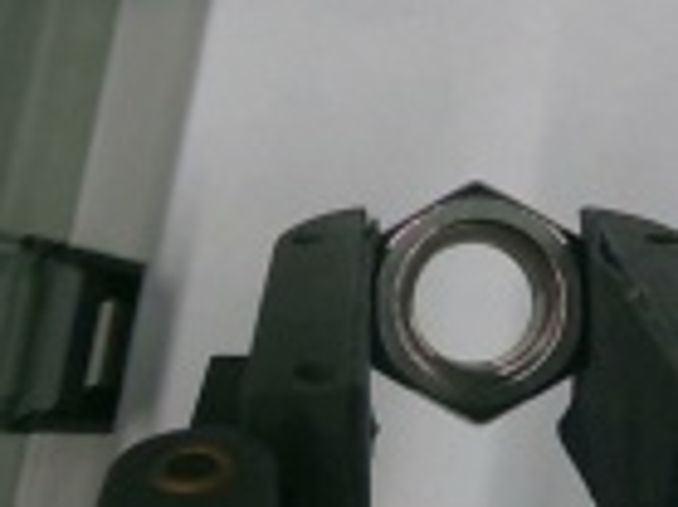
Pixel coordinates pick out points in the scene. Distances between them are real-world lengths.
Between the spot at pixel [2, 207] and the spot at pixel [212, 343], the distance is 4 cm.
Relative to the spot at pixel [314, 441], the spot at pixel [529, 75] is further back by 10 cm.
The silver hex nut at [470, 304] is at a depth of 16 cm.
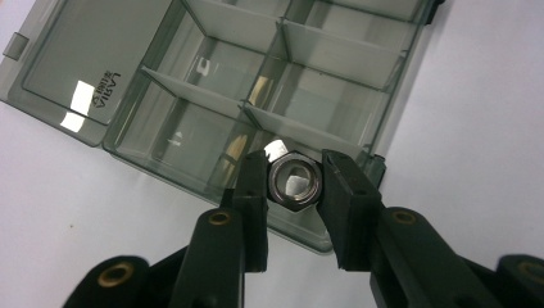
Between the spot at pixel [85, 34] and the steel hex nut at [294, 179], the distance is 22 cm.
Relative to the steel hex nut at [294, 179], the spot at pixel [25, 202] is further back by 10 cm.
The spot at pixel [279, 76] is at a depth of 17 cm.
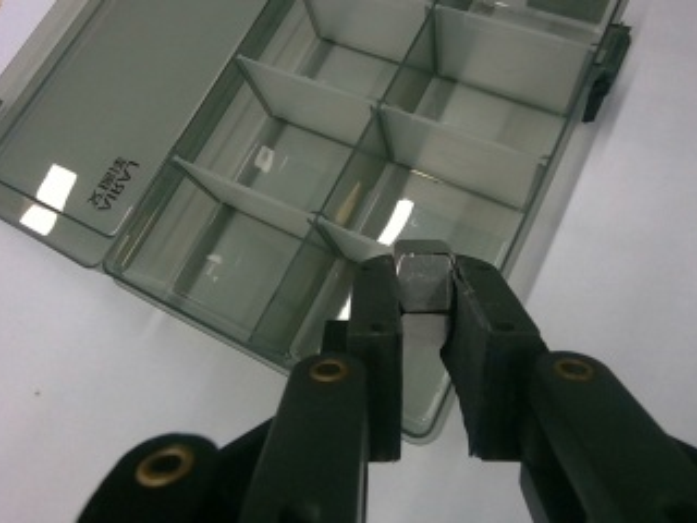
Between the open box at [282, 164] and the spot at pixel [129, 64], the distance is 11 cm.
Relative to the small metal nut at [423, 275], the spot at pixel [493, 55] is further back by 10 cm.
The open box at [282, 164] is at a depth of 22 cm.
